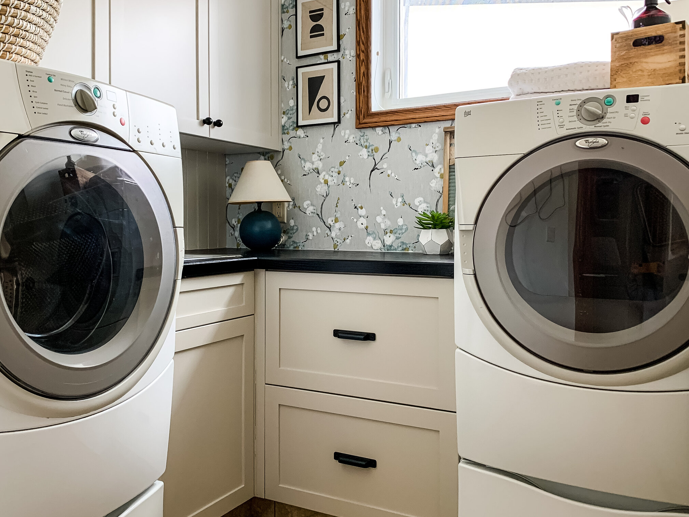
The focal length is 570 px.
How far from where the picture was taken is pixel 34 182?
0.96 meters

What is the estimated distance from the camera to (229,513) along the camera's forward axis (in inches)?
75.0

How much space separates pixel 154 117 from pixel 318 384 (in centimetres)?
99

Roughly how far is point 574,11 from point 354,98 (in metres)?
0.88

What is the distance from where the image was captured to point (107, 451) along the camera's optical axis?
3.71 feet

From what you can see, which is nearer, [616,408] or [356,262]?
[616,408]

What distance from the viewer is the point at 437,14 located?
232cm

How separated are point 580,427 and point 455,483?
0.50 meters

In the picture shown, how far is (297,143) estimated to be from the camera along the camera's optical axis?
8.21ft

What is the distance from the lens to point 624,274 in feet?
4.01

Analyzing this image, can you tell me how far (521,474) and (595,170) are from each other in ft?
2.31

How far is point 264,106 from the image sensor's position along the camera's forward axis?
95.5 inches

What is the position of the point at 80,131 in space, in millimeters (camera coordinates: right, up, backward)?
(-498, 238, -1040)

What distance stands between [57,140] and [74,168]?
61 millimetres

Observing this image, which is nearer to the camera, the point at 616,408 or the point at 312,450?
the point at 616,408

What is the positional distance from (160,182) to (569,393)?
1002 millimetres

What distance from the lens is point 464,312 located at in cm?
139

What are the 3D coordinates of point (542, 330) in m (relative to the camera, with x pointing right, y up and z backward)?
(0.43, -0.15, -1.28)

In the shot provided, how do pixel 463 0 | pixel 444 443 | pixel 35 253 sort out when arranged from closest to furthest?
pixel 35 253
pixel 444 443
pixel 463 0

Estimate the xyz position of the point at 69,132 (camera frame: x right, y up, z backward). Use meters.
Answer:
(-0.51, 0.23, -1.02)

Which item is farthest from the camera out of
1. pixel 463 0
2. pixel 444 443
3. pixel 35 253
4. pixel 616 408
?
pixel 463 0

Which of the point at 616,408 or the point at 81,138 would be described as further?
the point at 616,408

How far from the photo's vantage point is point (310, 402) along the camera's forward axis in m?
1.84
